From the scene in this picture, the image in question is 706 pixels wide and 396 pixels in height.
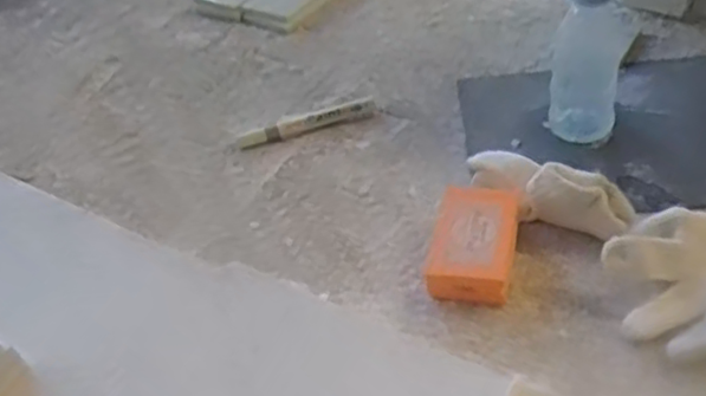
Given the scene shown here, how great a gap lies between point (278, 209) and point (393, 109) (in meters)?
0.17

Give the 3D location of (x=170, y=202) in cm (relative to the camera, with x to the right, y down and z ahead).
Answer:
(-16.6, 0.4, 71.5)

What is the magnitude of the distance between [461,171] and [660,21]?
32.2 centimetres

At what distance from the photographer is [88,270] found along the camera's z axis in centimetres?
64.4

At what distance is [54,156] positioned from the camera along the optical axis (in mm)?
783

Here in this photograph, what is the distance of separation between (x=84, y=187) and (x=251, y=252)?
199 mm

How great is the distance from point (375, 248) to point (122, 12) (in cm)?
59.3

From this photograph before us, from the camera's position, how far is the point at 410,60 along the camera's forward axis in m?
0.86

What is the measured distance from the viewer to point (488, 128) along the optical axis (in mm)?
738

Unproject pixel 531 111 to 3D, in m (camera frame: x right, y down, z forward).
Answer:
(0.172, -0.083, 0.742)

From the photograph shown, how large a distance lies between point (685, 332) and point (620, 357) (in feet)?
0.15

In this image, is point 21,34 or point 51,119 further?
point 21,34

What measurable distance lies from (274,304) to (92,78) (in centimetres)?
44.9

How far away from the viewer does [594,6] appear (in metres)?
0.64

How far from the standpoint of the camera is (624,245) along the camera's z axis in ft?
1.79

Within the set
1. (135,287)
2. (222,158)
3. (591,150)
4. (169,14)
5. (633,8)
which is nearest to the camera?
(135,287)

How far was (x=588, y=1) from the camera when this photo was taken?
0.63m

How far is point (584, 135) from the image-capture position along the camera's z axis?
70.1 cm

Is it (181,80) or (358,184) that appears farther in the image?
(181,80)

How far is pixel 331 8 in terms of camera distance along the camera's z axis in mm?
960

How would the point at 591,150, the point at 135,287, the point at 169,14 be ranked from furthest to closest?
the point at 169,14 → the point at 591,150 → the point at 135,287

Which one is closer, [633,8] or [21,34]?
[633,8]

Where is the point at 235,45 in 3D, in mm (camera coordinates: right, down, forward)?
(-139, -182, 929)
